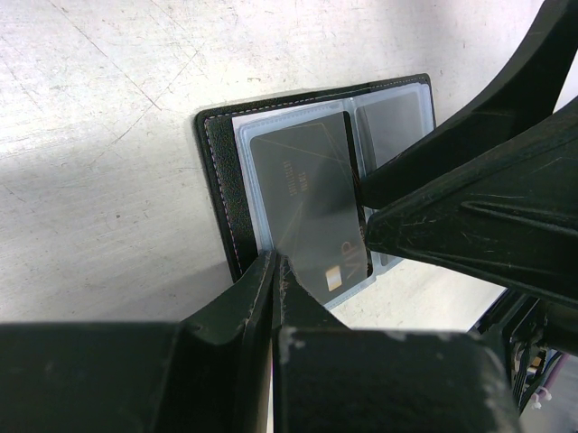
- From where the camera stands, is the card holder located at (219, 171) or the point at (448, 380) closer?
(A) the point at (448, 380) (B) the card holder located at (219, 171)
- A
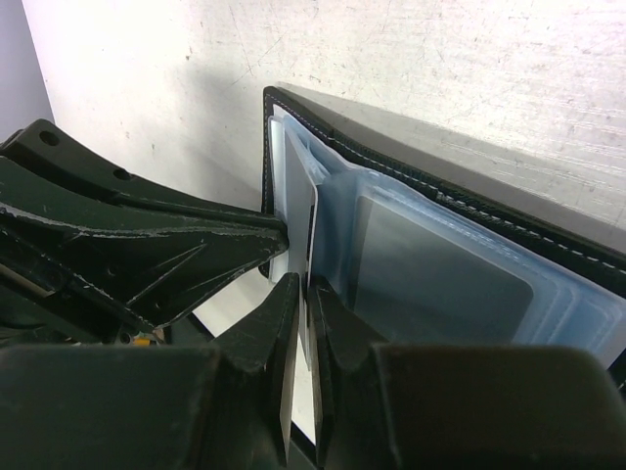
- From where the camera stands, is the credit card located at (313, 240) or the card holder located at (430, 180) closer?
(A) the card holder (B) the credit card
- A
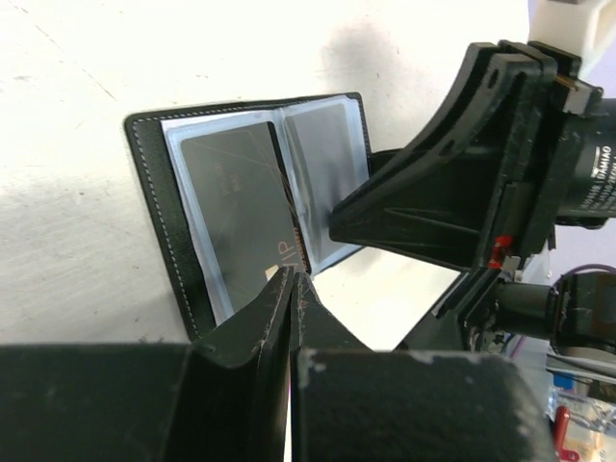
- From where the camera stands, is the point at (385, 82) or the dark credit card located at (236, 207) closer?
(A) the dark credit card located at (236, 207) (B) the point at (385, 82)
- A
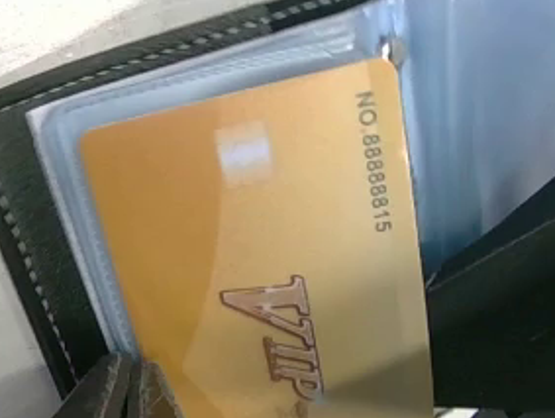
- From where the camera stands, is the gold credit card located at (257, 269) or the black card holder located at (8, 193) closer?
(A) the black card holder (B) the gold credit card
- A
